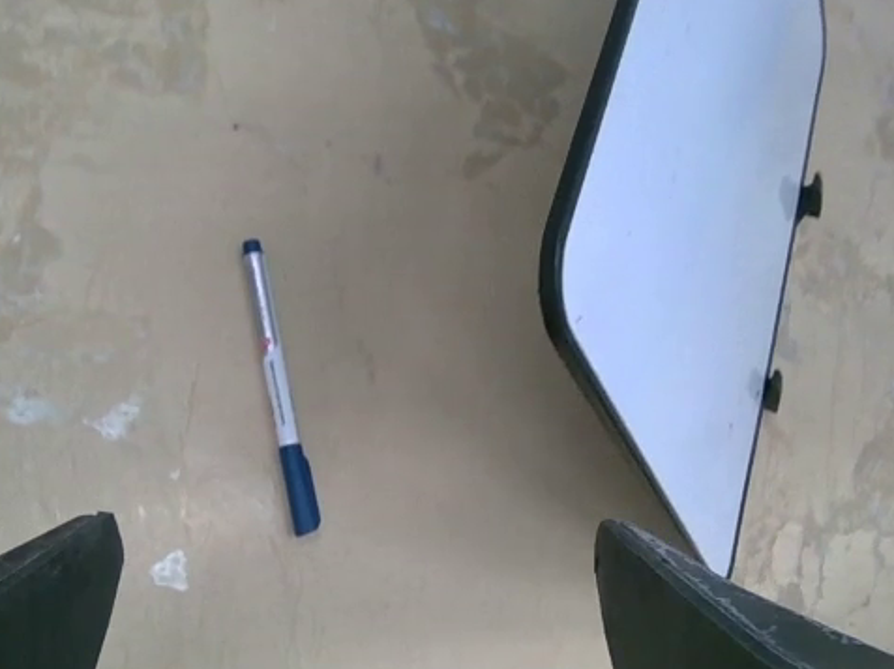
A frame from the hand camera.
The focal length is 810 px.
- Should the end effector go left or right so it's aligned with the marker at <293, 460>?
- left
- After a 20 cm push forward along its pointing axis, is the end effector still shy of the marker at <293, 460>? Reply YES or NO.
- NO
